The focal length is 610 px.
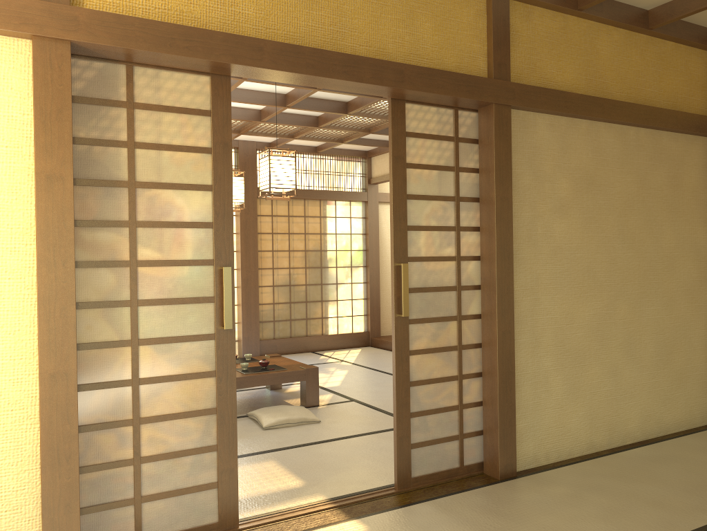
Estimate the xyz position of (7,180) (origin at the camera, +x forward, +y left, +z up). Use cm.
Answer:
(244, 138, 34)

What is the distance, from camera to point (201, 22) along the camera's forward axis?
2.82m

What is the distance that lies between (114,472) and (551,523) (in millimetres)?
2096

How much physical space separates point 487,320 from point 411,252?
65 centimetres

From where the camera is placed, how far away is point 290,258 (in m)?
8.84

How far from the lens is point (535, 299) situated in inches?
152

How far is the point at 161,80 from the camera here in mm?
2860

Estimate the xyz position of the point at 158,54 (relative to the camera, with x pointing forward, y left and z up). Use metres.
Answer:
(2.68, 0.85, 0.92)

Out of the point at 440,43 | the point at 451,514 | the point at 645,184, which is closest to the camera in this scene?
the point at 451,514

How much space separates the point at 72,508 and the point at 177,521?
543mm

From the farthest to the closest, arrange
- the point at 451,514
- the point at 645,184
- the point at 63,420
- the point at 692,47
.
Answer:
the point at 692,47 → the point at 645,184 → the point at 451,514 → the point at 63,420

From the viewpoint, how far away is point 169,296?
288 centimetres

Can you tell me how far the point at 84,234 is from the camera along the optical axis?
2695mm

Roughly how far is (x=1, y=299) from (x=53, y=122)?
2.43 feet

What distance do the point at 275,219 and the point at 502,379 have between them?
18.4ft

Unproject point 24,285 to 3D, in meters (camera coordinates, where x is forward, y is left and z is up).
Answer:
(2.47, 1.33, -0.08)

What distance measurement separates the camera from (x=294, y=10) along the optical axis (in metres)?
3.05

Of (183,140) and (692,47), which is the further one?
(692,47)

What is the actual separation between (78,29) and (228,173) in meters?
0.88

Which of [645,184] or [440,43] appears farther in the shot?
[645,184]

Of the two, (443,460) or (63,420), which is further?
(443,460)

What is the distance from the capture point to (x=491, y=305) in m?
3.67

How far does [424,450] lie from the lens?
11.8 feet
